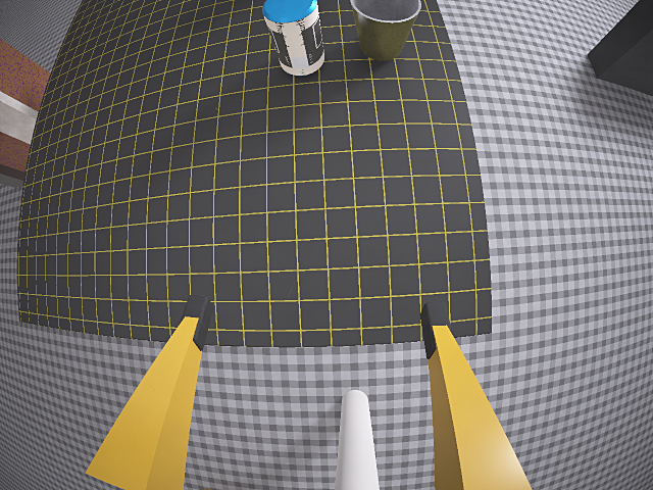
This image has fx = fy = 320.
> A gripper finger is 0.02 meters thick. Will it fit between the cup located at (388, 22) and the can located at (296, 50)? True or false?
True
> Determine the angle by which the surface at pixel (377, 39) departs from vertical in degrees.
8
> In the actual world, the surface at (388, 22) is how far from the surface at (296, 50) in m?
0.12
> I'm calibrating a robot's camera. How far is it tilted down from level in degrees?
83
